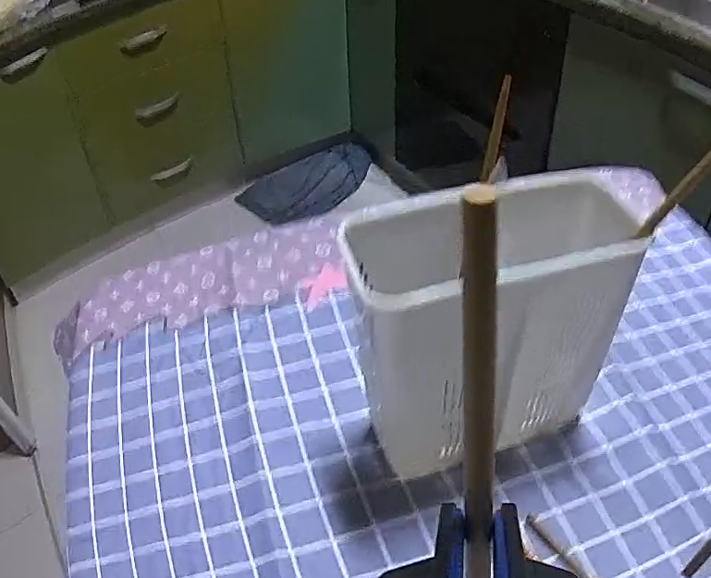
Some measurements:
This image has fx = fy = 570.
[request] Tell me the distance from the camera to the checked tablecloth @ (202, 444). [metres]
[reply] I'd say 0.370 m.
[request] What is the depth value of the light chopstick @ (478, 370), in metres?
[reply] About 0.097 m.
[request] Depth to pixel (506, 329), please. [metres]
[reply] That's 0.253 m.
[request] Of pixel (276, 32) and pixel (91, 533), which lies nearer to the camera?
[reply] The nearer one is pixel (91, 533).
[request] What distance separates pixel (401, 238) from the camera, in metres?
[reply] Close to 0.276 m.
